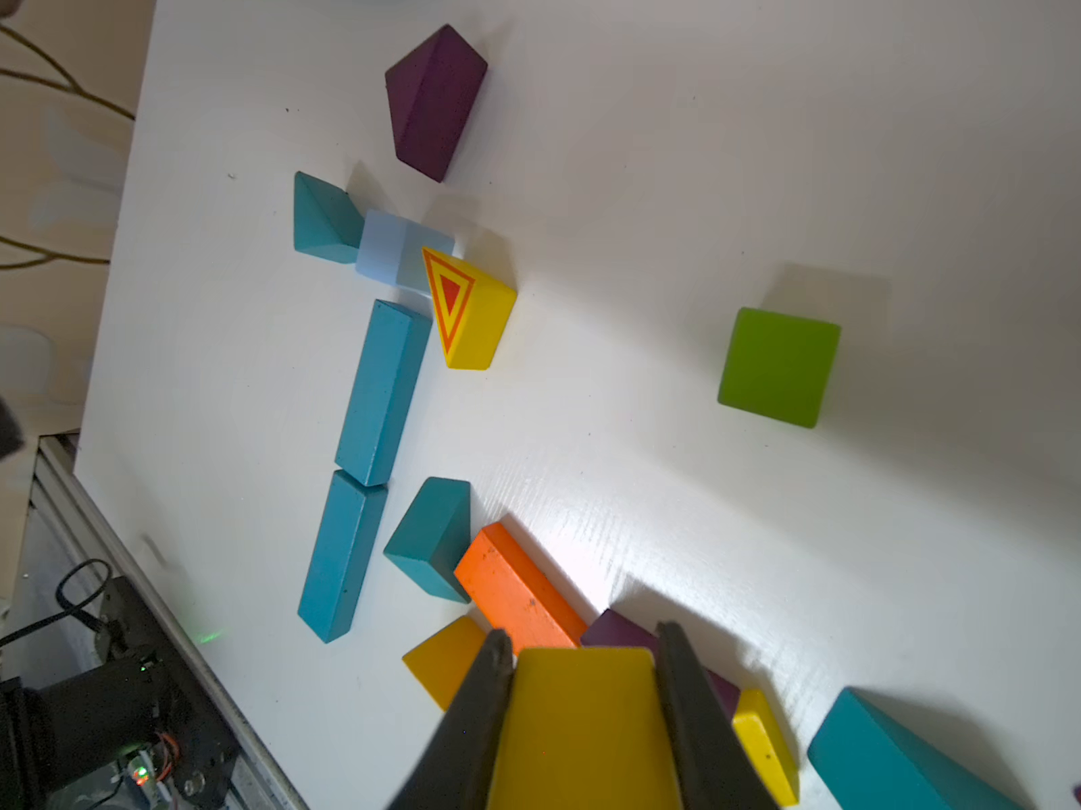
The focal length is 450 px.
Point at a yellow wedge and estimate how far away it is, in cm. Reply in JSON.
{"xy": [467, 309], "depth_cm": 19.6}
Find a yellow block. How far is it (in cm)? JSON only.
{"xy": [582, 721], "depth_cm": 7.7}
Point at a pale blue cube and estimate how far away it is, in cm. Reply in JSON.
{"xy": [403, 248], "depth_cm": 21.1}
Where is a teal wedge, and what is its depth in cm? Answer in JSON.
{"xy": [323, 220], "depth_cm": 23.7}
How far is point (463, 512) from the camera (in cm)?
22.4
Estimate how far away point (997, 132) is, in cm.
14.0
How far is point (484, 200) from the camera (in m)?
0.223
